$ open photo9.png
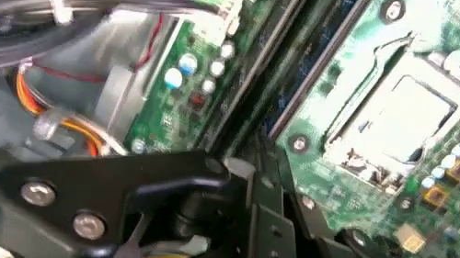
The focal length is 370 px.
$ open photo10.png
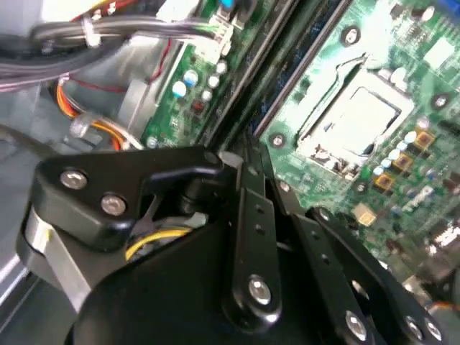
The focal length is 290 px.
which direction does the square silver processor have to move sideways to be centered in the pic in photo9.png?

Left

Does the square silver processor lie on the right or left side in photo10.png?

Right

